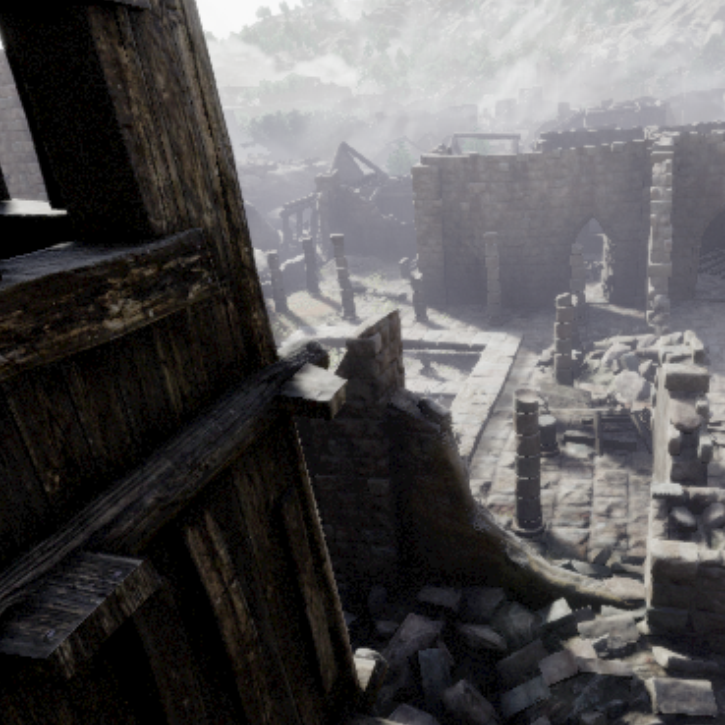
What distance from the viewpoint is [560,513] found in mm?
14243

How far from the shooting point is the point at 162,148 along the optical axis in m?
2.85

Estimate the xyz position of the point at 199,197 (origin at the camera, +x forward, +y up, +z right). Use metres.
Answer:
(3.15, 0.81, -0.78)

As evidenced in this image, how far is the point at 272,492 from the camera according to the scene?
377 centimetres

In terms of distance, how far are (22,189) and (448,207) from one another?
59.8ft

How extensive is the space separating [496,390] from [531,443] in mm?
7172

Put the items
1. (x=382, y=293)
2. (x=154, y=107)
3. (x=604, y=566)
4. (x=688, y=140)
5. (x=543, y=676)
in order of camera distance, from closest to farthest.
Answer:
(x=154, y=107), (x=543, y=676), (x=604, y=566), (x=688, y=140), (x=382, y=293)

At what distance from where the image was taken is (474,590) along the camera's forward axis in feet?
36.0

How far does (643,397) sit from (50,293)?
62.5 ft

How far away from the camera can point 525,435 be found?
1276 centimetres

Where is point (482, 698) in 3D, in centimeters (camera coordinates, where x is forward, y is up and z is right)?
(912, -489, 178)

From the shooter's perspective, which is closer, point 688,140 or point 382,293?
point 688,140

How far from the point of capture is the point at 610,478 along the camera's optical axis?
15.2 m

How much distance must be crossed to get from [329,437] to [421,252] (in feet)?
66.4

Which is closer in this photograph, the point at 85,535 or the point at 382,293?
the point at 85,535

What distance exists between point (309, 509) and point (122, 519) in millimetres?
1763

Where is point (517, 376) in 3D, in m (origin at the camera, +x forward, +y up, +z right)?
(21.41, -0.45, 5.46)

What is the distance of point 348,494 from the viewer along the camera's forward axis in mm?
11047

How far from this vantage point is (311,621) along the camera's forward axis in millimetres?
4178

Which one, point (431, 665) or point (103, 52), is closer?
point (103, 52)

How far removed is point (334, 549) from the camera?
38.3ft

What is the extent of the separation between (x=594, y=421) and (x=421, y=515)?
745cm

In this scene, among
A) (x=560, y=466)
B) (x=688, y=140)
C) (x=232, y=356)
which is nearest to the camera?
(x=232, y=356)
